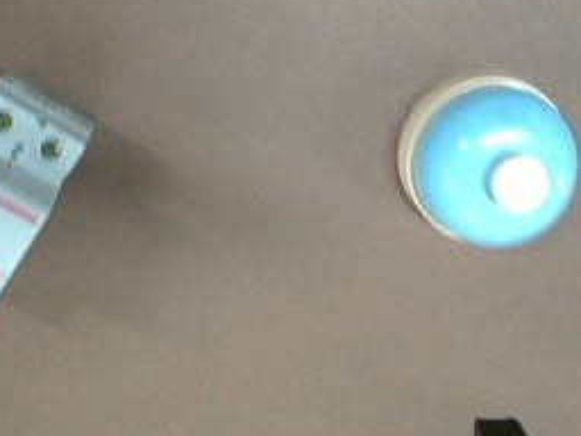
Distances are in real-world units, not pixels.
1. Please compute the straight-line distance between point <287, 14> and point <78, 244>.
About 11.6 cm apart.
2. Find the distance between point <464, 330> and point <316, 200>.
About 8.4 cm apart.
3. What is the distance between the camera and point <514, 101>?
Its depth is about 31.1 cm.
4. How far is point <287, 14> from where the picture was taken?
31.3 cm from the camera.
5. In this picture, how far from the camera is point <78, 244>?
Estimated at 33.2 cm.
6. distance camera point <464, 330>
Roughly 36.4 cm.
